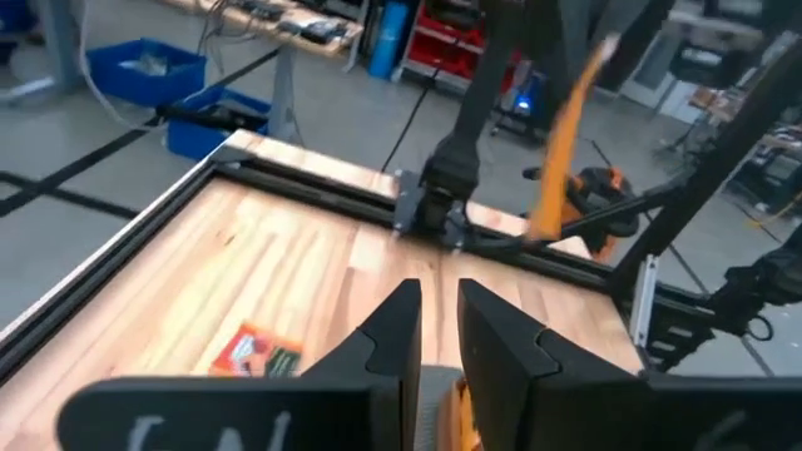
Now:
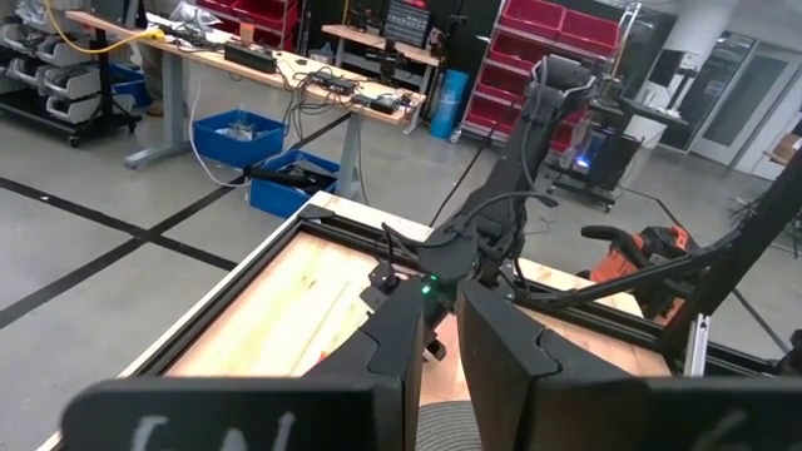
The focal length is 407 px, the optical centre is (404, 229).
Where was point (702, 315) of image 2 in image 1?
[651, 255]
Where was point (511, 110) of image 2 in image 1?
[455, 49]
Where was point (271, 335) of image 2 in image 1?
[176, 305]
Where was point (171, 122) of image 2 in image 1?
[57, 51]
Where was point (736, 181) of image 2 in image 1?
[660, 123]
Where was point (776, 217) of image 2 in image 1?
[733, 152]
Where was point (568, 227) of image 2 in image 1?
[510, 168]
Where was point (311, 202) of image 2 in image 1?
[227, 143]
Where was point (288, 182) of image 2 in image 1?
[213, 124]
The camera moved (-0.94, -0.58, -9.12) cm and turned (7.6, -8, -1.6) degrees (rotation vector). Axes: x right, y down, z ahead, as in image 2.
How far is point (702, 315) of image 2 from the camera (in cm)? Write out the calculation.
Match in image 1: (651, 255)
Lens distortion: small
Without the rotation = (651, 255) rotated by (-7.6, 8, 1.6) degrees = (741, 324)
Parallax in x = 741 − 702 = 39 px
Pixels from centre = 741 − 404 = 337 px
Depth = (focal length × move right − pixels from centre × move ahead) ÷ parallax = (407 × (-0.94) − 337 × (-9.12)) ÷ 39 = (-382.58 − (-3073.44)) ÷ 39 = 2690.86 ÷ 39 = 69.0 cm
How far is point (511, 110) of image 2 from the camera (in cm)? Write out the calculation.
Match in image 1: (455, 49)
Lens distortion: small
Without the rotation = (455, 49) rotated by (-7.6, 8, 1.6) degrees = (515, 109)
Parallax in x = 515 − 511 = 4 px, too small to triangulate
Depth ≈ 433.3 cm
